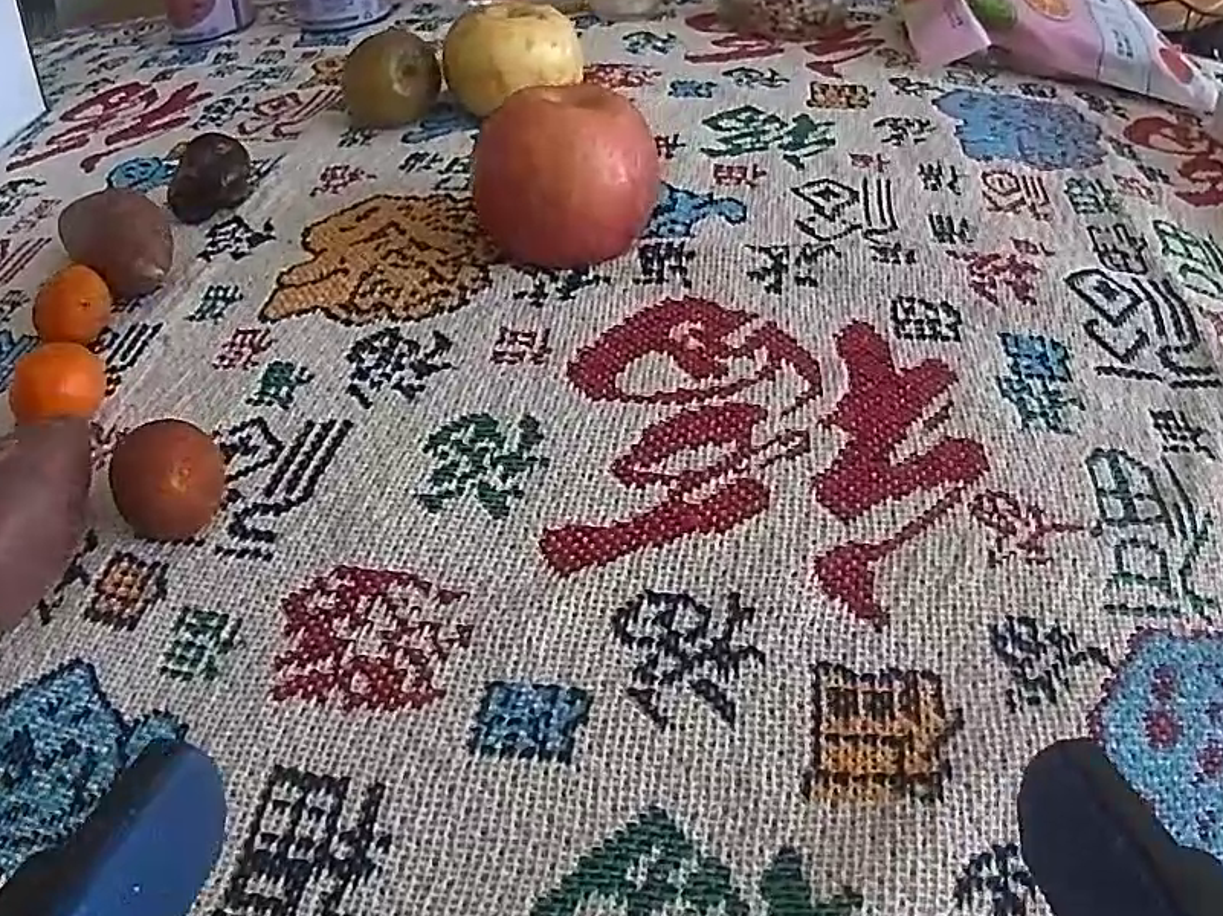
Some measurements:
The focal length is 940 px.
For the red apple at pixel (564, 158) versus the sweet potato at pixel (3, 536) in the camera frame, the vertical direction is up.
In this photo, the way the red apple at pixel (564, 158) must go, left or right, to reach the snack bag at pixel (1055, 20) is right.
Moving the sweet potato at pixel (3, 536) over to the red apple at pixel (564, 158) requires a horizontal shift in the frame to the right.
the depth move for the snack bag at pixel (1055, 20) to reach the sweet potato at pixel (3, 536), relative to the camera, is closer
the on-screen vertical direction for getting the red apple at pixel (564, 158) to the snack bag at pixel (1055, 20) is up
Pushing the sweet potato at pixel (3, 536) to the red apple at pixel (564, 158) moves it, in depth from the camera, farther
